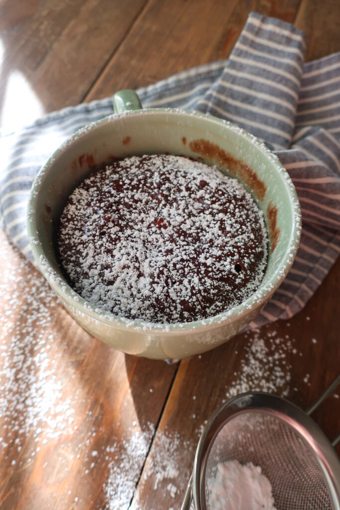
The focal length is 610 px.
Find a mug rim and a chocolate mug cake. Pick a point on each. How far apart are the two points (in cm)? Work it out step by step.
Mug rim: pixel (143, 323), depth ≈ 22.0 cm
Chocolate mug cake: pixel (162, 240), depth ≈ 25.6 cm
Offset across the image ≈ 3.2 cm
Depth offset = 25.6 - 22.0 = 3.6 cm
Distance = sqrt(offset across the image^2 + depth offset^2) = sqrt(3.2^2 + 3.6^2) = 4.8 cm
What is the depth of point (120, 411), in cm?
27.5
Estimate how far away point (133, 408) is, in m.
0.276
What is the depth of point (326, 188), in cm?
31.5
